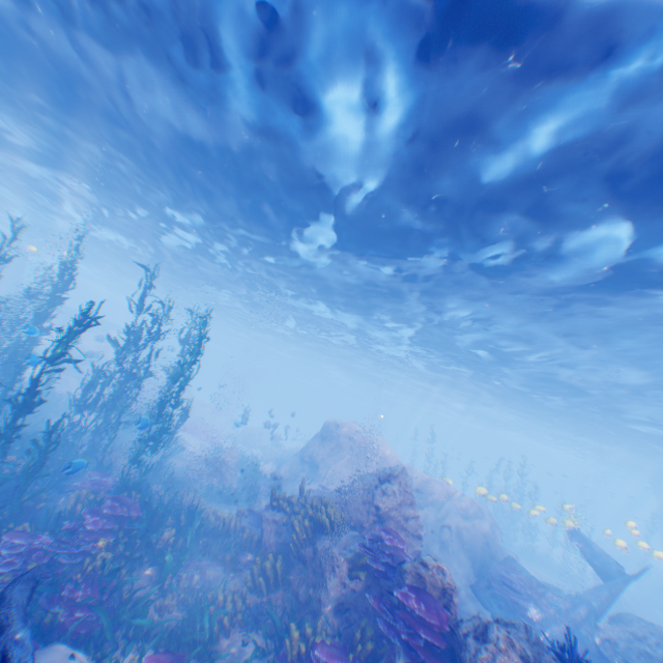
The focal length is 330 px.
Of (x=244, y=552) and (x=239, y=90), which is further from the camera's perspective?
(x=244, y=552)

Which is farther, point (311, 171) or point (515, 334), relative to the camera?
point (515, 334)

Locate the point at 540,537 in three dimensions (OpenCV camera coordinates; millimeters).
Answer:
(28710, 28282, 45594)

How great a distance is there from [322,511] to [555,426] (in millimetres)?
36676

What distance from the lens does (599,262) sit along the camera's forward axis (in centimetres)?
1037

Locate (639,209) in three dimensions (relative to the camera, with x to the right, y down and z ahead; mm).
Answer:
(7597, -3001, 8172)

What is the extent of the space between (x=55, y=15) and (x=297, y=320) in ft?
80.7

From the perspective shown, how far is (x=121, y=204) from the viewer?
19.8 meters

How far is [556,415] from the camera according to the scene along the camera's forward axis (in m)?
31.4

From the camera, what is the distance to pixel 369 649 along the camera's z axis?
6352 mm

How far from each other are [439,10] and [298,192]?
7265 millimetres

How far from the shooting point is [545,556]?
2962 centimetres

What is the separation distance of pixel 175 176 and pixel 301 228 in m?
5.92

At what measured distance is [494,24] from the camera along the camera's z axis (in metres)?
5.80

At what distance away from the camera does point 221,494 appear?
15.0 m

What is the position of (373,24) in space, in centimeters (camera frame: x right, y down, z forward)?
(82, -597, 645)

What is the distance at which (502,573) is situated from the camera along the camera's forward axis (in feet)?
42.9

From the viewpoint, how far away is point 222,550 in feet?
31.8

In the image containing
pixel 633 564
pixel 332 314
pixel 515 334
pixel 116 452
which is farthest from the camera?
pixel 633 564

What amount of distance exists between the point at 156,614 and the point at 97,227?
2749cm

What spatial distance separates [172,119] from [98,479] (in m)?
12.5

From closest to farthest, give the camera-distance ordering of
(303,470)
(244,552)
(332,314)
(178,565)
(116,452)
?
(178,565)
(244,552)
(116,452)
(303,470)
(332,314)
